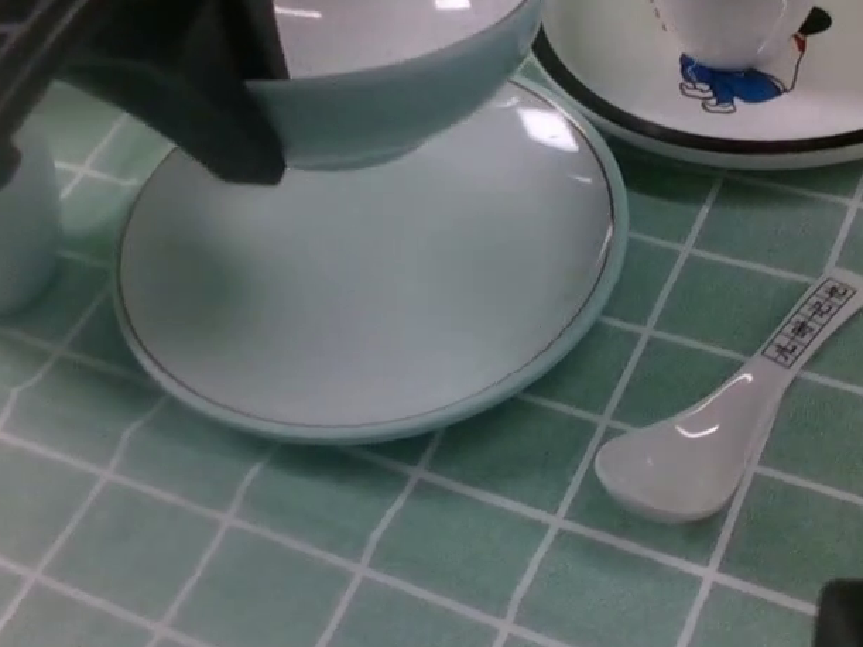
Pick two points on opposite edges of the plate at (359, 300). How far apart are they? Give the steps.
Real size ~ 17.4 cm
Opposite edges: (124, 328), (626, 224)
Size in the image = sqrt((626 - 124)**2 + (328 - 224)**2) = 513 px
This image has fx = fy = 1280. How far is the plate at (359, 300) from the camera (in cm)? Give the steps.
Distance = focal length * real size / size in the image = 1280 * 17.4 / 513 = 43.4 cm
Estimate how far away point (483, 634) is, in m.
0.369
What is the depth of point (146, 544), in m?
0.401
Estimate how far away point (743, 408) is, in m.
0.397
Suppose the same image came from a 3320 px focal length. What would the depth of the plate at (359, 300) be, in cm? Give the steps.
Distance = focal length * real size / size in the image = 3320 * 17.4 / 513 = 112.6 cm
